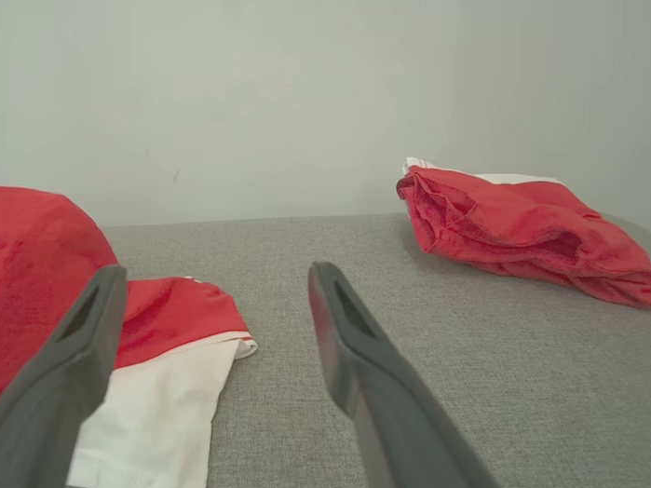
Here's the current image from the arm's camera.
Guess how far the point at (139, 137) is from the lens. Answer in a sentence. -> The z-distance from the camera to the point at (139, 137) is 56.1 cm.
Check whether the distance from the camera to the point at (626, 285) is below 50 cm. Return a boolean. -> true
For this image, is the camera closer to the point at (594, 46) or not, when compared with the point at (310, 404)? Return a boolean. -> false
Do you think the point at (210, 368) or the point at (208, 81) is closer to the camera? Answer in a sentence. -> Between the point at (210, 368) and the point at (208, 81), the one that comes first in depth is the point at (210, 368).
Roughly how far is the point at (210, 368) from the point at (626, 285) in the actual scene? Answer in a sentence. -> In the real scene, the point at (210, 368) and the point at (626, 285) are separated by 28.5 cm, point to point.
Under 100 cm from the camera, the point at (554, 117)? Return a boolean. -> true
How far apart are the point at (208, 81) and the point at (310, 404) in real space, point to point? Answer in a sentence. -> The estimated distance from the point at (310, 404) to the point at (208, 81) is 43.8 cm.
